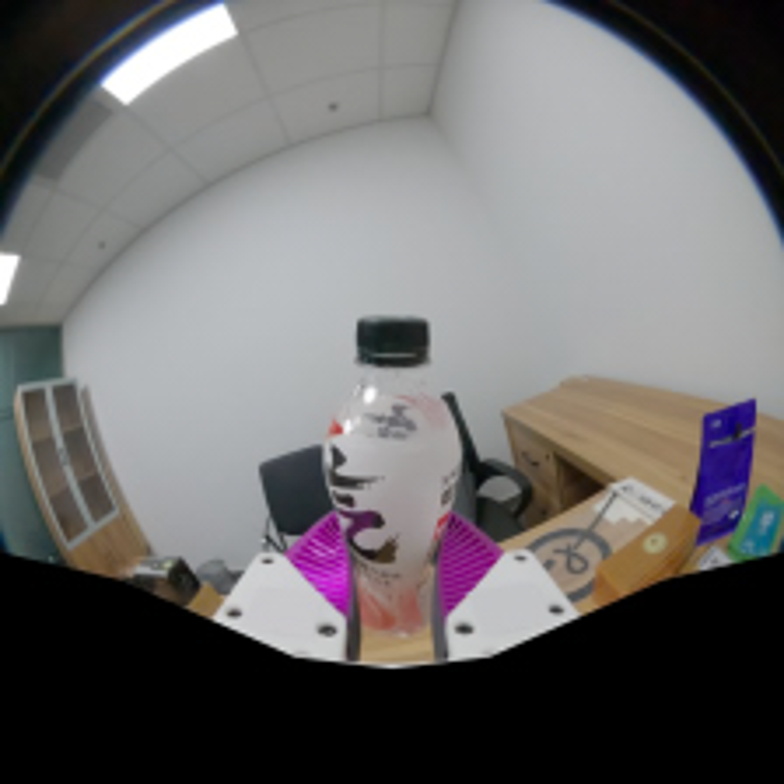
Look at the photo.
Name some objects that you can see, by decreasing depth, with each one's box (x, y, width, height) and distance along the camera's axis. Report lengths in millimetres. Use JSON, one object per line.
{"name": "black office chair", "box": [259, 444, 73, 109], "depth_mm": 1313}
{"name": "black office chair", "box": [441, 392, 91, 150], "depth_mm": 952}
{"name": "wooden desk", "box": [504, 378, 280, 140], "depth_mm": 723}

